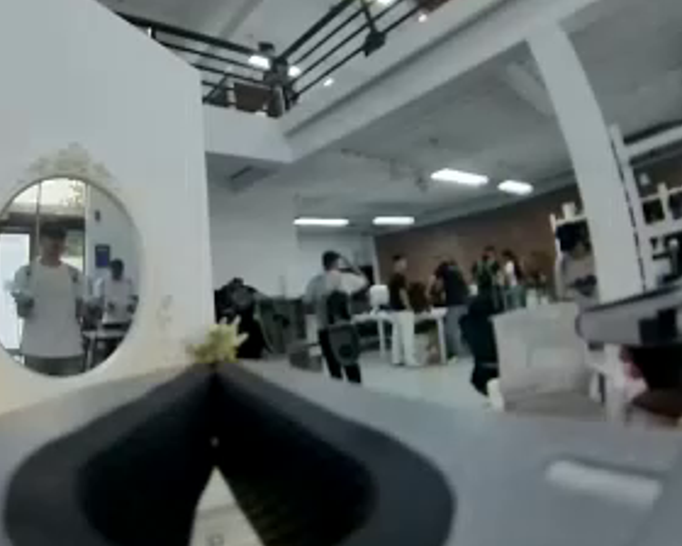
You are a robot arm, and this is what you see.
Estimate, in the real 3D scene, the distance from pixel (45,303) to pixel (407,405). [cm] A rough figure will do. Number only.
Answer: 106
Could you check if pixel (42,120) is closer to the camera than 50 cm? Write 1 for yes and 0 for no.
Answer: 0
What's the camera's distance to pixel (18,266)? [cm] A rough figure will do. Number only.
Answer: 74
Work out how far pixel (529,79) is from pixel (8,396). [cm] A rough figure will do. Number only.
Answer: 393
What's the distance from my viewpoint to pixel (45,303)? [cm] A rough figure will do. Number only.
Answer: 80
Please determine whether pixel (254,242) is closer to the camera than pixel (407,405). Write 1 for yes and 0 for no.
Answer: 0
